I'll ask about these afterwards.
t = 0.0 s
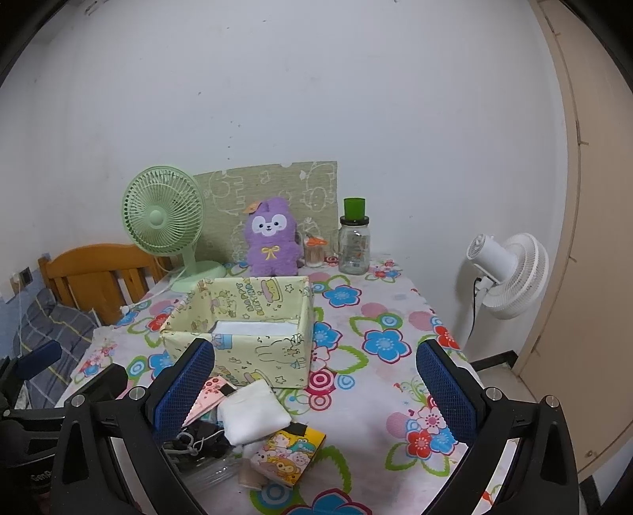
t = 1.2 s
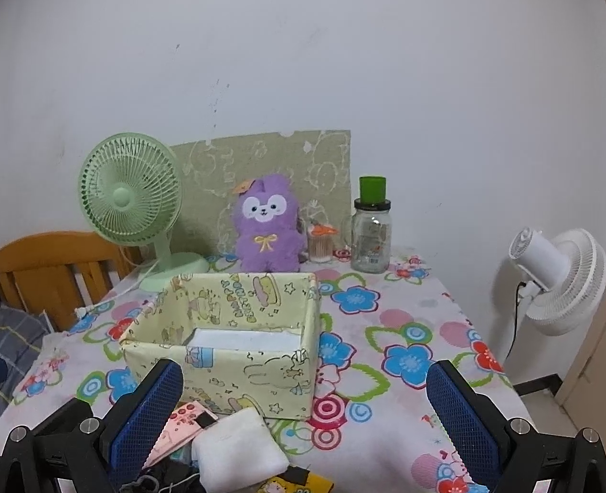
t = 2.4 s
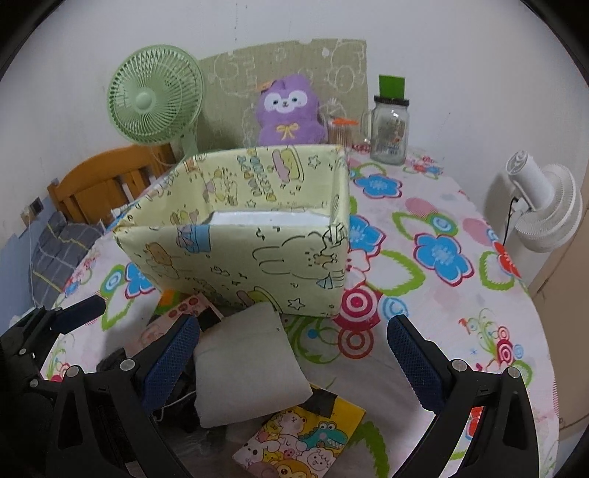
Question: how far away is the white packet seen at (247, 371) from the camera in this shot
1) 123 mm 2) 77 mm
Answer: 1) 123 mm

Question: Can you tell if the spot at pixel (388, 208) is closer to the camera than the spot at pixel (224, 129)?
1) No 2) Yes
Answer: 2) Yes

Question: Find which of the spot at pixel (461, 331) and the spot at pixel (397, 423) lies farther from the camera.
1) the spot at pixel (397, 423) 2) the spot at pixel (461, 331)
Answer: 2) the spot at pixel (461, 331)

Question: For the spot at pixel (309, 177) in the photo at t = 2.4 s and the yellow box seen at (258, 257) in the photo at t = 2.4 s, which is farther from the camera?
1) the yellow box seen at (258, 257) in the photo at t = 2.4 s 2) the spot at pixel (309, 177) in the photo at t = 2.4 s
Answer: 2) the spot at pixel (309, 177) in the photo at t = 2.4 s

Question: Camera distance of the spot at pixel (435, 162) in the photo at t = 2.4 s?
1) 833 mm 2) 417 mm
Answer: 2) 417 mm

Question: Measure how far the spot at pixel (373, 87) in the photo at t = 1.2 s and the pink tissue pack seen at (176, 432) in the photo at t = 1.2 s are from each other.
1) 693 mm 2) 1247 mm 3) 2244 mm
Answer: 1) 693 mm

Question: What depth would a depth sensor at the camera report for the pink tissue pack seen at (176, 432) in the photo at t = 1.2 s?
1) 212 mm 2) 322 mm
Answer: 1) 212 mm

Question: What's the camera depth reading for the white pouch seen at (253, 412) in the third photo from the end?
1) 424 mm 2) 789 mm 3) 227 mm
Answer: 3) 227 mm

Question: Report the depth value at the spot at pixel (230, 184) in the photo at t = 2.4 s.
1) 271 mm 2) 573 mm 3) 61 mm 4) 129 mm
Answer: 1) 271 mm

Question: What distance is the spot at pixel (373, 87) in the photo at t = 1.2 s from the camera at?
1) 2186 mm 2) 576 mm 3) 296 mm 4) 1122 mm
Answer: 2) 576 mm

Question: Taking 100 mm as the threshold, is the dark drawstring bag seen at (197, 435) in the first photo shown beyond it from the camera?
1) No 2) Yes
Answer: 2) Yes

